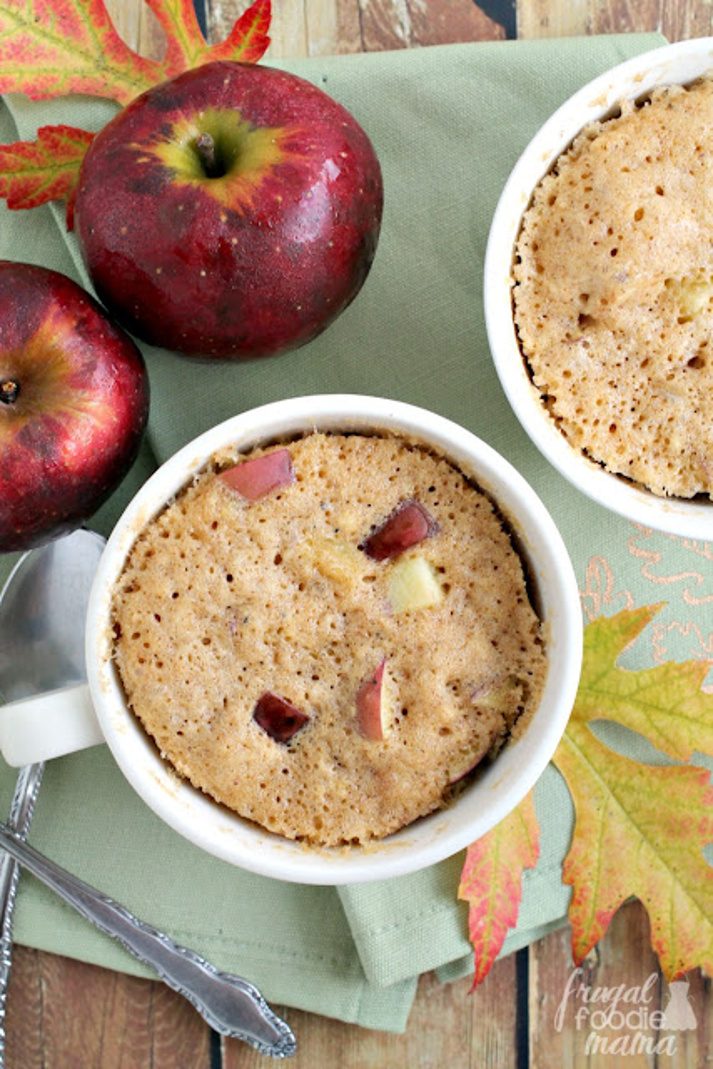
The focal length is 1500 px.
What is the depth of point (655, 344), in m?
0.353
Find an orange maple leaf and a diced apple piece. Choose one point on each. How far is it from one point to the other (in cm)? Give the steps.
Orange maple leaf: pixel (498, 881), depth: about 38.5 cm
Diced apple piece: pixel (376, 704), depth: about 34.0 cm
Offset in the image plane: about 6.0 cm
Depth offset = 38.5 - 34.0 = 4.5 cm
Distance = sqrt(offset in the image plane^2 + depth offset^2) = sqrt(6.0^2 + 4.5^2) = 7.5 cm
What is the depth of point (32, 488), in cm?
34.9
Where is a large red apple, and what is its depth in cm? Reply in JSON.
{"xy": [231, 212], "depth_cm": 33.9}
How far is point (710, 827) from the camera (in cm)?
38.5
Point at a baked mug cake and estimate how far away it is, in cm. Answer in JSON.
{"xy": [328, 633], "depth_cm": 34.4}
